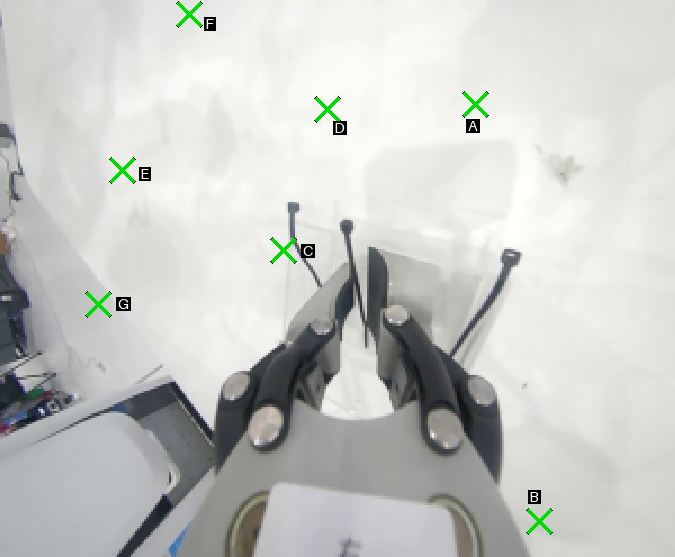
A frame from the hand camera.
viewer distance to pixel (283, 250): 0.16 m.
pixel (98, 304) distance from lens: 2.15 m.
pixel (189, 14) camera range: 0.15 m.
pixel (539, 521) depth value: 0.13 m.
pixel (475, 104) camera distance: 0.10 m.
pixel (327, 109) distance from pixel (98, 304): 3.14 m.
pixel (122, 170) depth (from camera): 0.22 m.
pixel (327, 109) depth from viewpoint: 0.13 m.
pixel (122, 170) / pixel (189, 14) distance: 0.15 m.
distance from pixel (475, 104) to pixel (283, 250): 0.13 m.
